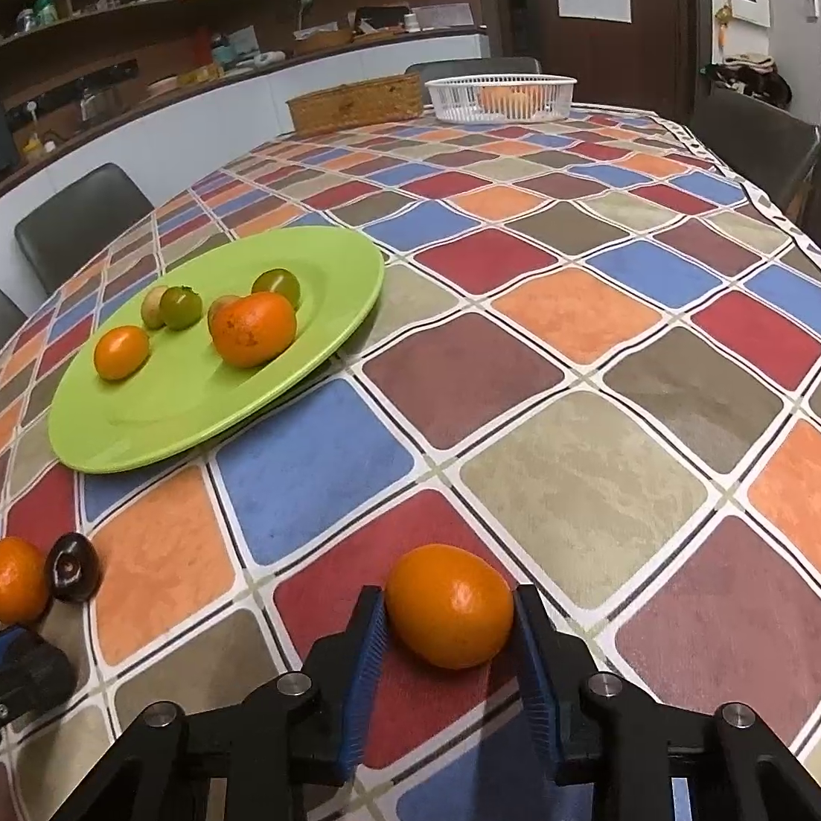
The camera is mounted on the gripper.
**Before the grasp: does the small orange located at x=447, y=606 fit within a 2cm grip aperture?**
No

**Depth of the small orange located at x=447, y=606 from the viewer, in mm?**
105

